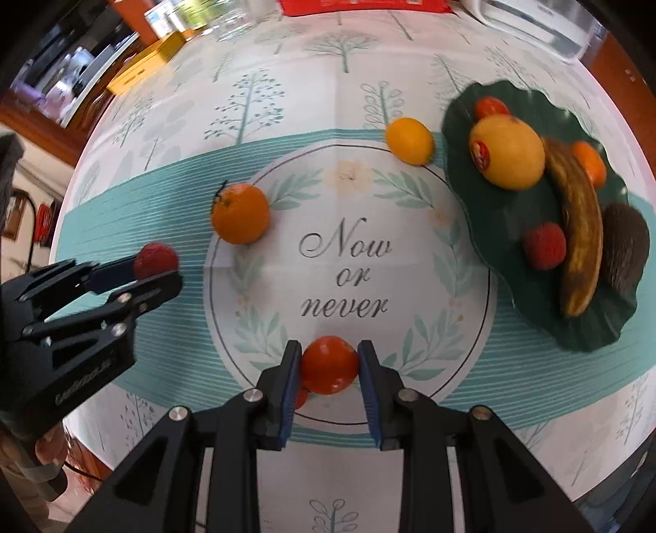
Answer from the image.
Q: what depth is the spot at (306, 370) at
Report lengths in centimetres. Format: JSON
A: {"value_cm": 11.2}
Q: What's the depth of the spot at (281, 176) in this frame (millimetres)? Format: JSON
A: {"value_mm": 174}
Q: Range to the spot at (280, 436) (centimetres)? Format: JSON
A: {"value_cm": 6.6}
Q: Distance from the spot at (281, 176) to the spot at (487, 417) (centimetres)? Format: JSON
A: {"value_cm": 18.8}
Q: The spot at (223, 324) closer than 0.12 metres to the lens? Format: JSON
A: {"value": false}
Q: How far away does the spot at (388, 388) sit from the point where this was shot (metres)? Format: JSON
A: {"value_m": 0.084}
